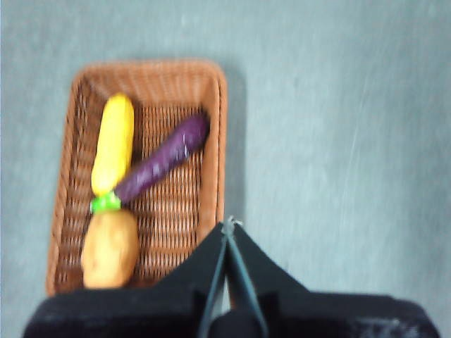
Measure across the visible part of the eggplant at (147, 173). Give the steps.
Actual size: about 15.8 cm
Edges: (107, 209), (208, 120)
Apparent size = sqrt((208 - 107)^2 + (209 - 120)^2) = 135 px
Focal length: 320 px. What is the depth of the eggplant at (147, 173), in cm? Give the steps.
Distance from the camera = focal length * actual size / apparent size = 320 * 15.8 / 135 = 37.5 cm
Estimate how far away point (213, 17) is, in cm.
47.7
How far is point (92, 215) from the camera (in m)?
0.404
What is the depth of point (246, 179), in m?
0.419
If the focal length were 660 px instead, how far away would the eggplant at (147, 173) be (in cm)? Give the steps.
Distance from the camera = focal length * actual size / apparent size = 660 * 15.8 / 135 = 77.2 cm
